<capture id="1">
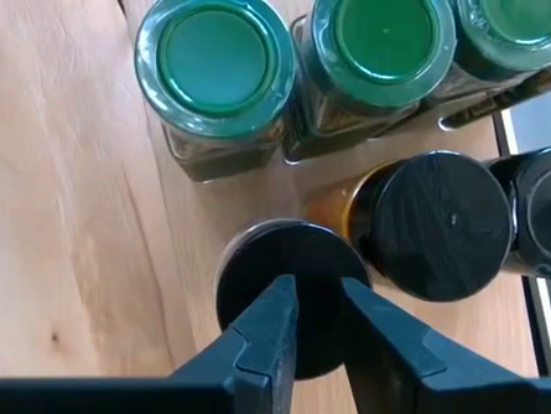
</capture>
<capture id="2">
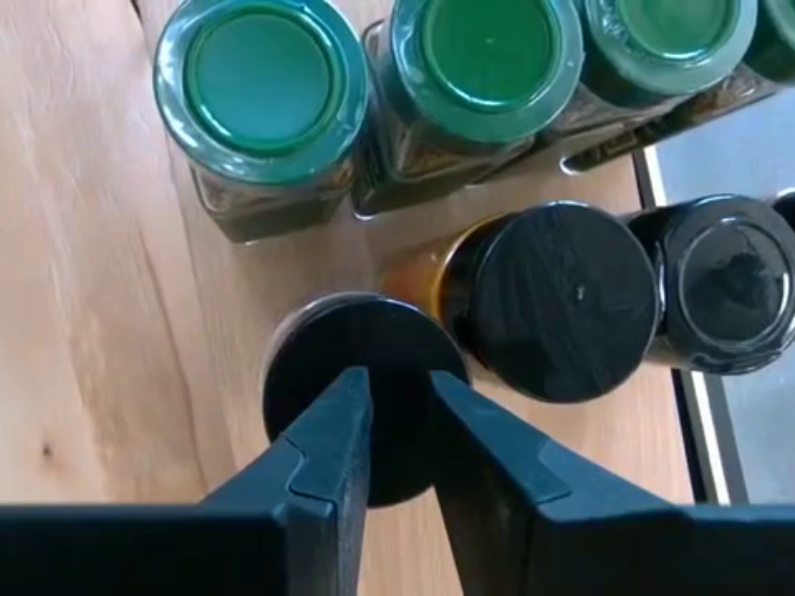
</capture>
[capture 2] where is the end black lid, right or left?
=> right
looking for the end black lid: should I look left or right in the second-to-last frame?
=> right
